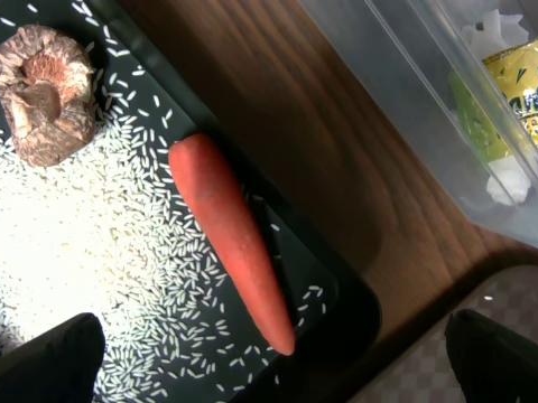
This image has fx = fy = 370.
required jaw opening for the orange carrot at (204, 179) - 1 in
